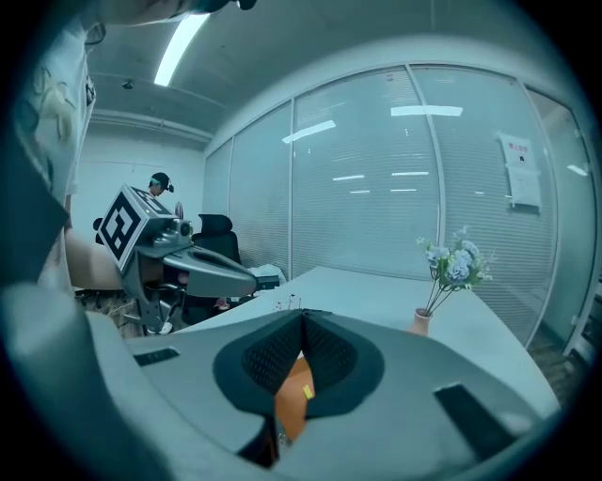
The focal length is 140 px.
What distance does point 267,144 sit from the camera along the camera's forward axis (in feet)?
4.432

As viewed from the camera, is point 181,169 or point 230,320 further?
point 181,169

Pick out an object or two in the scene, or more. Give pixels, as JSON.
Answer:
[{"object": "orange box", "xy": [293, 399]}]

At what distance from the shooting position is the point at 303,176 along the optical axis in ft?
3.736

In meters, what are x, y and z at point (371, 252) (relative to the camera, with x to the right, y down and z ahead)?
(0.467, 0.096, 0.888)

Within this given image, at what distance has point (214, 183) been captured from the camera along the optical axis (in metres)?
2.104

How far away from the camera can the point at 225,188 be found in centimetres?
189.1

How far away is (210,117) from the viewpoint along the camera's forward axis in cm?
206.3

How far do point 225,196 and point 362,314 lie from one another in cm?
214.7

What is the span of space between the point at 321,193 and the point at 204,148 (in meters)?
3.103

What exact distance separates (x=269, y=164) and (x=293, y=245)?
866mm

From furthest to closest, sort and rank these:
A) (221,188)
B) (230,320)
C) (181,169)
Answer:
(181,169)
(221,188)
(230,320)

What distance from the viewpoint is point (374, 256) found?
874mm

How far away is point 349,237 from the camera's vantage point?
96.6cm

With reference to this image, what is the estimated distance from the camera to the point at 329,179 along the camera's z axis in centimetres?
101.3

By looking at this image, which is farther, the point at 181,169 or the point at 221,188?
the point at 181,169

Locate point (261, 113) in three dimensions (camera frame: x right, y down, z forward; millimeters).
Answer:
(-489, -1529, 1369)

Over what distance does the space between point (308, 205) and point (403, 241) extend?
748 mm
